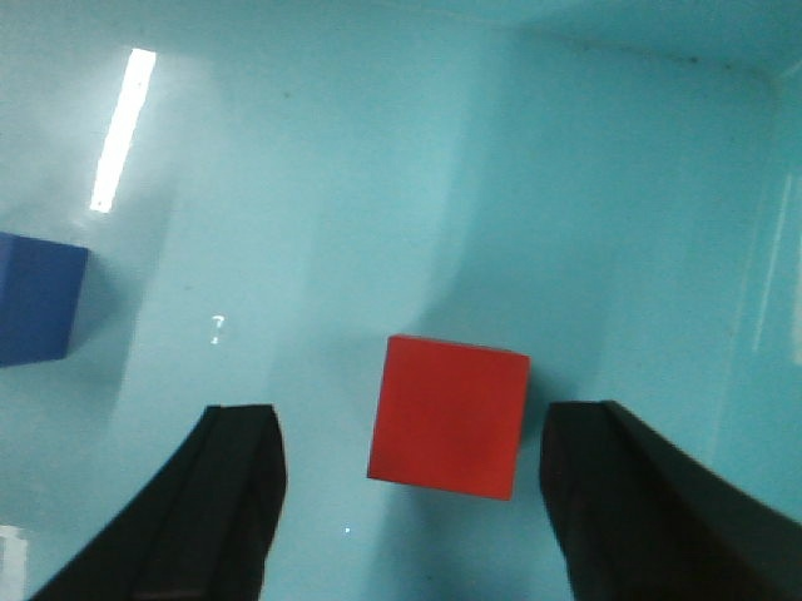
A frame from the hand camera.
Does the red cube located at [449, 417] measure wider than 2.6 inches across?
No
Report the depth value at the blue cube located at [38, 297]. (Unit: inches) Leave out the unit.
7
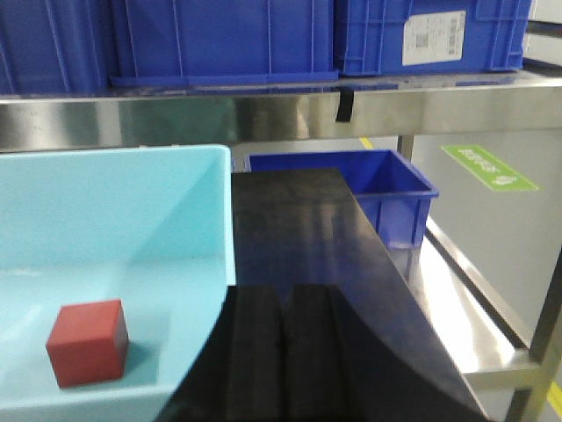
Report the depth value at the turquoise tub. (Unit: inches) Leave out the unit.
14
